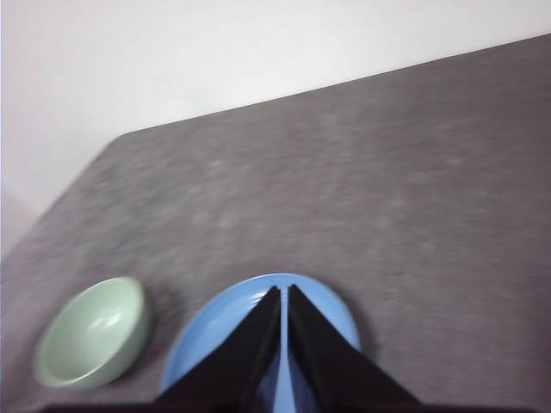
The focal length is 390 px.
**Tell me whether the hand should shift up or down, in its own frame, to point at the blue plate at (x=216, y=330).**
Down

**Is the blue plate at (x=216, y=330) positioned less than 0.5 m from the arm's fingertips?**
Yes

